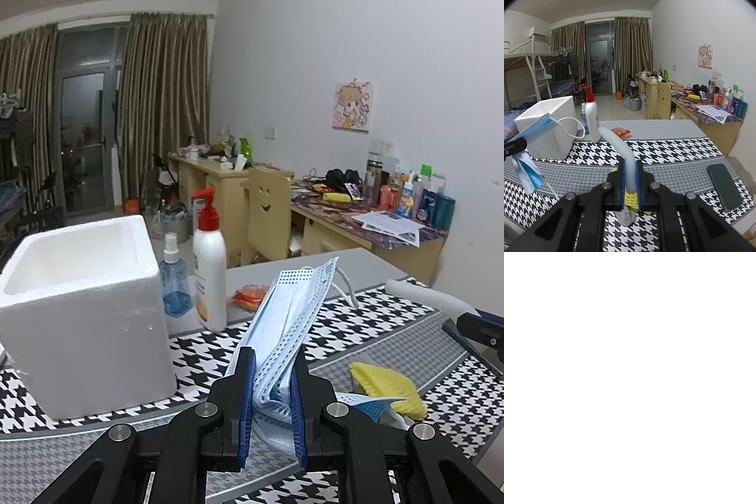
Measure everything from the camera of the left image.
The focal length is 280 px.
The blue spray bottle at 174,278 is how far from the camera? 0.412 m
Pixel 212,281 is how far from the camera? 0.367 m
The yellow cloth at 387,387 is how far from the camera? 0.237 m
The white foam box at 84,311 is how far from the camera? 0.203 m
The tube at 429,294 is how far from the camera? 0.185 m
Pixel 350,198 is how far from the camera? 1.306 m
